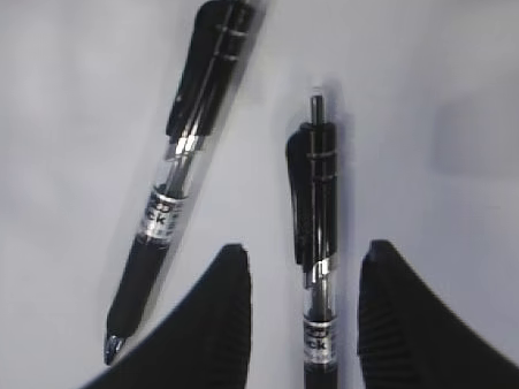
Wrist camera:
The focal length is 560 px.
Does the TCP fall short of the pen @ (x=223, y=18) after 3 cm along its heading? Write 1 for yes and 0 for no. 1
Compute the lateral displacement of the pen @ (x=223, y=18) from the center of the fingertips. Left 2.1 cm.
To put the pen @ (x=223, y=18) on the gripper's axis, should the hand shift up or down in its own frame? Up.
